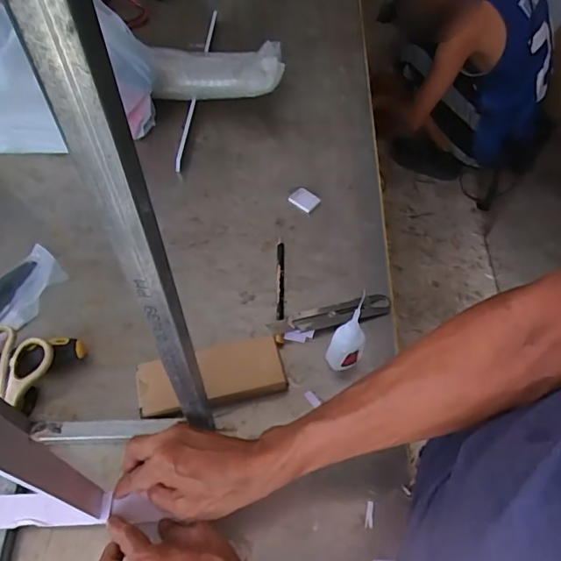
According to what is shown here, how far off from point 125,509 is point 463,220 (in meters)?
1.489

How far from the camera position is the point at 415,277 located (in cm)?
155.1

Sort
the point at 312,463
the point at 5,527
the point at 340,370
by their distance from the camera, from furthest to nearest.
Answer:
1. the point at 340,370
2. the point at 5,527
3. the point at 312,463

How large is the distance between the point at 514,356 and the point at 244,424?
29.4cm

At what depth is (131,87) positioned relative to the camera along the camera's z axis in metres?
0.663

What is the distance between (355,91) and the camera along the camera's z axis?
832 mm

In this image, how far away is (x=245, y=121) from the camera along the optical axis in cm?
78.0

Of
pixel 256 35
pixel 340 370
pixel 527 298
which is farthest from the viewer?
pixel 256 35

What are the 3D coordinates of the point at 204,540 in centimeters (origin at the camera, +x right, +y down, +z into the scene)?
(-6.0, 20.6, 39.0)

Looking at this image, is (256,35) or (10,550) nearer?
(10,550)

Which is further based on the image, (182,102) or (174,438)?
(182,102)

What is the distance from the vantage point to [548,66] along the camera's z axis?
1409 millimetres

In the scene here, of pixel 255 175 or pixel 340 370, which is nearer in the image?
pixel 340 370

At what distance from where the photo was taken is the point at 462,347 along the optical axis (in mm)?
360

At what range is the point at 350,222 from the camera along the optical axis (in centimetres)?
68.7

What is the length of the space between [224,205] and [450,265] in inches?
42.86

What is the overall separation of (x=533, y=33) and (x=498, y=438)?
1386 millimetres

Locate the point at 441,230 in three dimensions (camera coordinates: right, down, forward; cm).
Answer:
(54.1, -17.0, 165.9)

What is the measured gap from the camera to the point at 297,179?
73.0cm

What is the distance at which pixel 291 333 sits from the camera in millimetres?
589

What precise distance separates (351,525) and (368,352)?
192 millimetres

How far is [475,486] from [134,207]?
268 mm

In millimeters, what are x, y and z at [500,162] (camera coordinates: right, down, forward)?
(733, -393, 1646)
